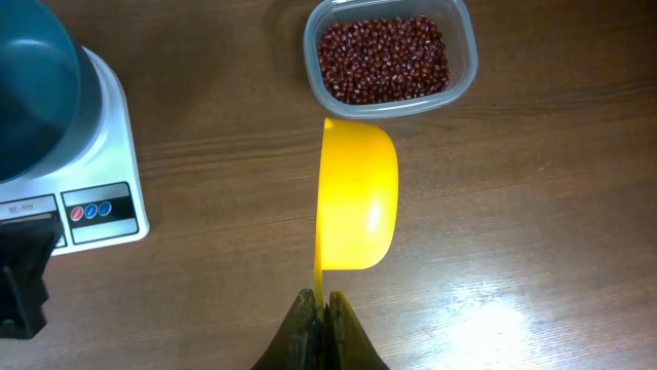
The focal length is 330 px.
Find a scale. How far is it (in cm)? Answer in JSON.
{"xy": [87, 193], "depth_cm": 34.0}
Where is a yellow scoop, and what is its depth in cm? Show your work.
Pixel: (359, 174)
Endpoints: (317, 212), (395, 216)
Apparent size = √((395 − 317)² + (216 − 212)²) = 78 px
Physical size ≈ 2.7 cm
Distance = focal length × physical size / apparent size = 330 × 2.7 / 78 = 11.4 cm
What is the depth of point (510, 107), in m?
0.394
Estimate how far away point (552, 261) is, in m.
0.388
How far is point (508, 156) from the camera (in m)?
0.391
